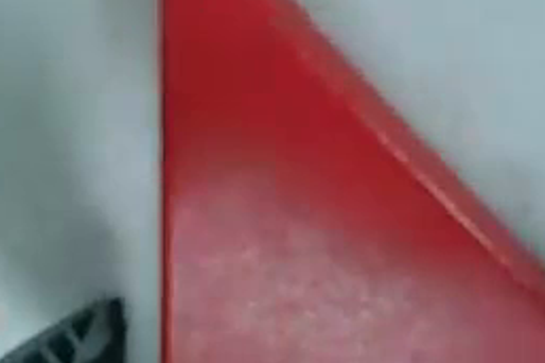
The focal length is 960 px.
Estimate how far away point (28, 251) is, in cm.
10.8
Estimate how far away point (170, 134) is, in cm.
9.7
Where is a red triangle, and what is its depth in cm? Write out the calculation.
Pixel: (323, 291)
Edge pixels: (163, 247), (523, 246)
Size in the image = √((523 − 163)² + (247 − 246)²) = 360 px
True size ≈ 3.8 cm
Distance = focal length × true size / size in the image = 960 × 3.8 / 360 = 10.1 cm
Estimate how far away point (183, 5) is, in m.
0.090
